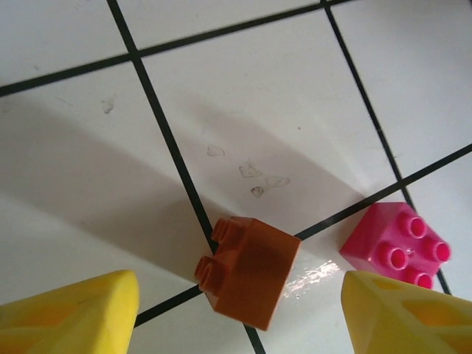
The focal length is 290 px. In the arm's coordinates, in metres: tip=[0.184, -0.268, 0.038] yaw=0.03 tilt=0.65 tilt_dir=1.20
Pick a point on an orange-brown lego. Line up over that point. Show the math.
Orange-brown lego: at (247, 271)
Where the gripper would land: (238, 284)
Offset right in the image ≈ 0.002 m
Offset up in the image ≈ 0.004 m
Image right, in the arm's axes = (cos(yaw), sin(yaw)) = (cos(0.03), sin(0.03)) = (1.000, 0.030)
Image up, in the arm's axes = (-sin(yaw), cos(yaw)) = (-0.030, 1.000)
Move = offset right * image right + offset up * image up = 0.002 * (1.000, 0.030) + 0.004 * (-0.030, 1.000) = (0.002, 0.004) m
Goal = tip + move = (0.184, -0.268) + (0.002, 0.004) = (0.186, -0.264) m
Length of the move = sqrt(0.002^2 + 0.004^2) = 0.004 m
Lined up before the move (within 0.02 m)? 0.004 < 0.02, so yes
